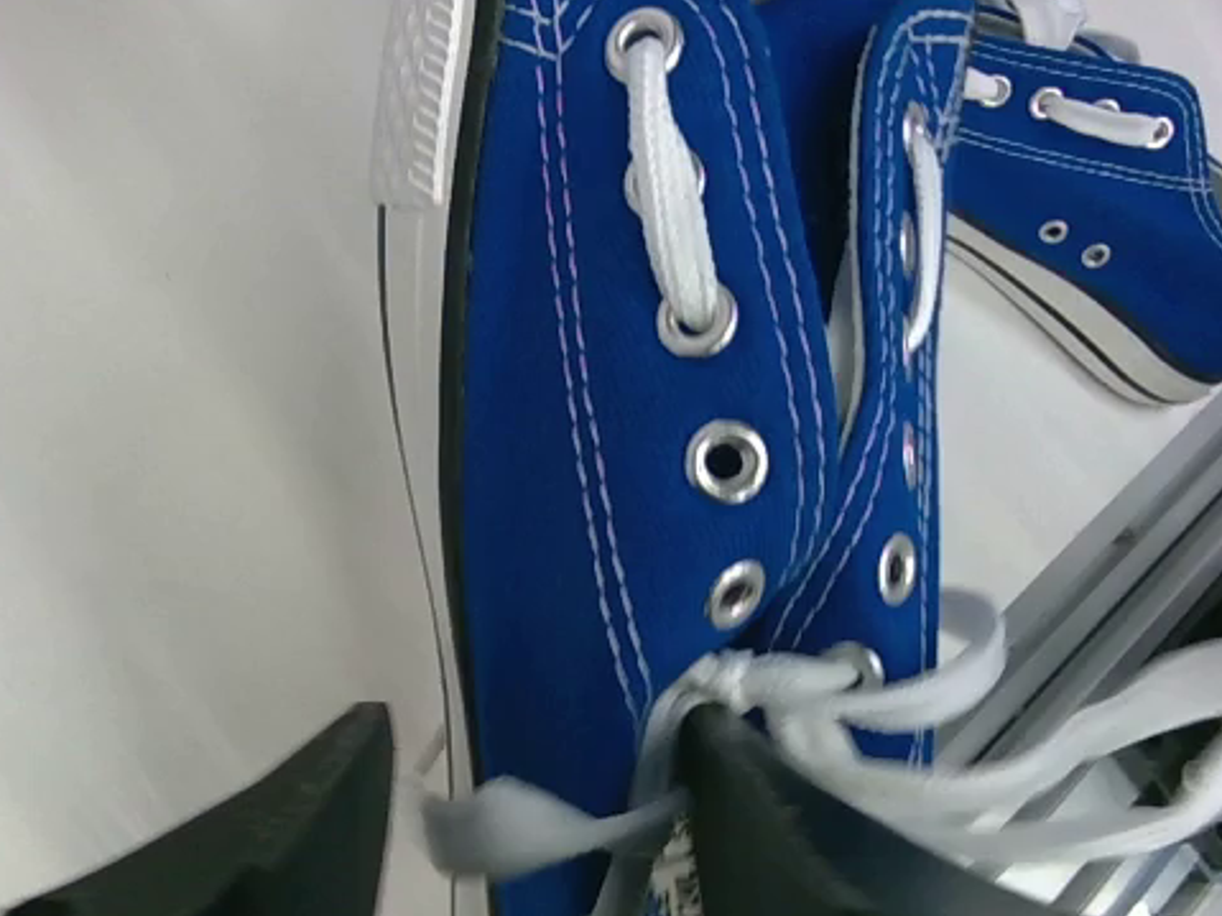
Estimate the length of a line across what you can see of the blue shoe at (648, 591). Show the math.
Physical span ≈ 7.2 cm
Endpoints: (433, 580), (937, 606)
Span in pixels = √((937 − 433)² + (606 − 580)²) = 505 px
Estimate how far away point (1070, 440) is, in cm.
36.9
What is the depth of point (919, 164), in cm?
13.5
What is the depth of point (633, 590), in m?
0.13
